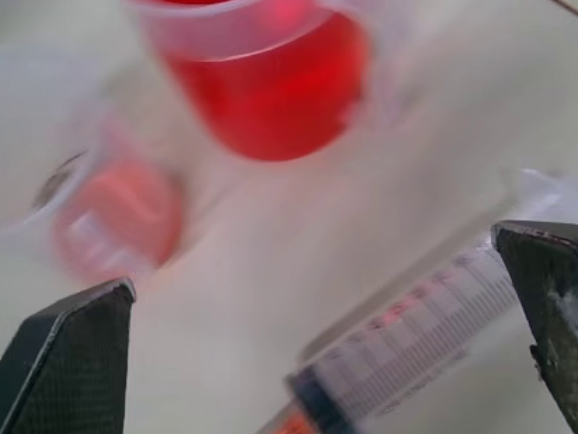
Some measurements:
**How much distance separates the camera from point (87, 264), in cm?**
Point (87, 264) is at a depth of 21.2 centimetres.

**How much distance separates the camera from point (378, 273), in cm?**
Point (378, 273) is at a depth of 22.7 centimetres.

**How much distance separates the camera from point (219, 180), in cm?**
Point (219, 180) is at a depth of 25.1 centimetres.

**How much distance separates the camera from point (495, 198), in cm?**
Point (495, 198) is at a depth of 22.6 centimetres.

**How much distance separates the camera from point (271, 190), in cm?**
Point (271, 190) is at a depth of 24.7 centimetres.

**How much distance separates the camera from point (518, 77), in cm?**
Point (518, 77) is at a depth of 24.6 centimetres.

